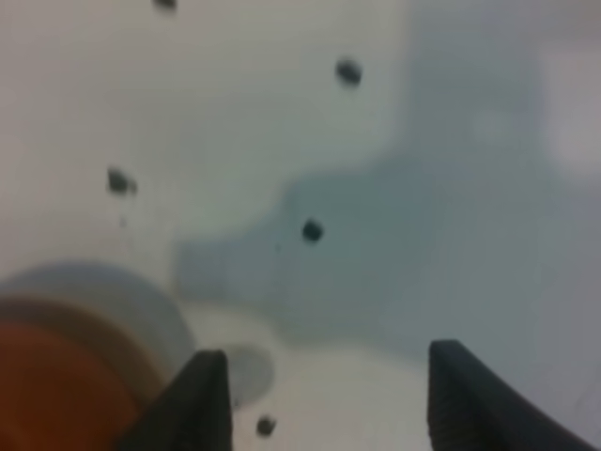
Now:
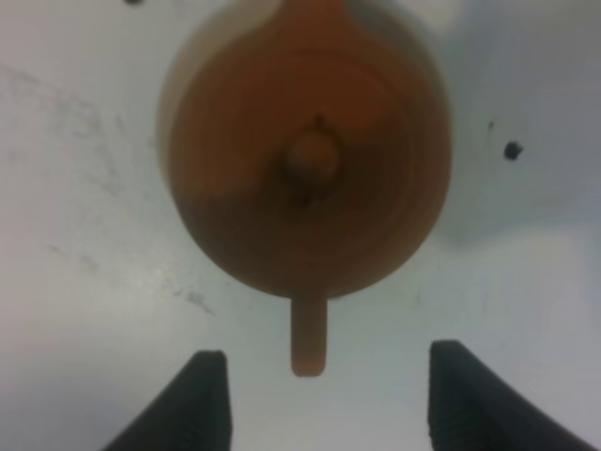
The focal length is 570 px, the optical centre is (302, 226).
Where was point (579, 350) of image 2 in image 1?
out of view
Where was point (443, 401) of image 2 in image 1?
on the gripper
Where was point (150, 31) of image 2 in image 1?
out of view
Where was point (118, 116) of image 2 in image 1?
out of view
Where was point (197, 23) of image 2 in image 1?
out of view
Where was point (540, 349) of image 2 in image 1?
out of view
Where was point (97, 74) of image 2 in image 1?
out of view
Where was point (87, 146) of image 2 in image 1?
out of view
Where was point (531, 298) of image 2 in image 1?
out of view
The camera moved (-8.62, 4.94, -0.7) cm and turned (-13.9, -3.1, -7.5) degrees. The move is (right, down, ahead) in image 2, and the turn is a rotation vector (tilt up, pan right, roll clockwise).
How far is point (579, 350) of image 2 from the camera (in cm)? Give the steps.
Match in image 1: out of view, so can't triangulate
Estimated depth ≈ 23.5 cm
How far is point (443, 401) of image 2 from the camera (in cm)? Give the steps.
Match in image 1: it moves with the camera, so can't triangulate
Estimated depth ≈ 10.6 cm
